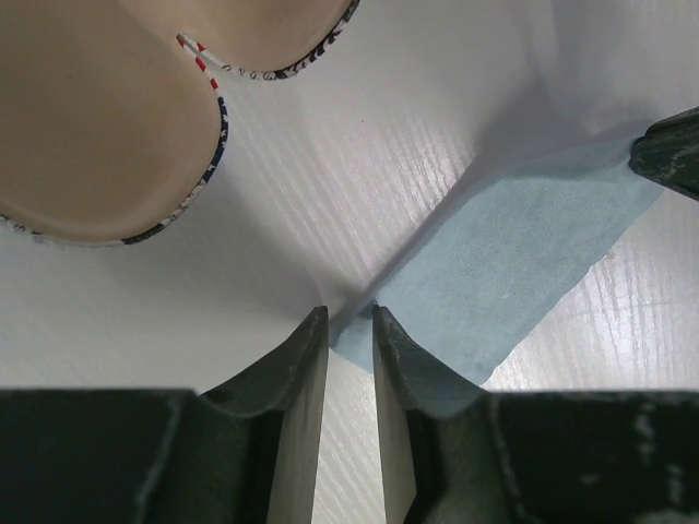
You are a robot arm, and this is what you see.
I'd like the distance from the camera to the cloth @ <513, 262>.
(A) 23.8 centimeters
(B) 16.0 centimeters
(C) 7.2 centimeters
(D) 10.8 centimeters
B
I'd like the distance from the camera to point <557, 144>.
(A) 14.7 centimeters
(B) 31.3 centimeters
A
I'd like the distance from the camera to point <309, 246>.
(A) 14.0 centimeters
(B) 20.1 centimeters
A
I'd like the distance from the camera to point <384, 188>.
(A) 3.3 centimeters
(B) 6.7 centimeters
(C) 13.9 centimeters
C
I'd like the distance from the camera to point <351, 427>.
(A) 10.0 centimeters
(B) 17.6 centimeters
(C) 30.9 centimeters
B
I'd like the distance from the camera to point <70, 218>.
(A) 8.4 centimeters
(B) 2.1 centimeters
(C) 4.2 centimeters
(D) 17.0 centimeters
A
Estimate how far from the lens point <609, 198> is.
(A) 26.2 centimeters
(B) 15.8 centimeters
B
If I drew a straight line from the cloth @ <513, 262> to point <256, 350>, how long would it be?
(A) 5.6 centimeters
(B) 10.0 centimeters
B
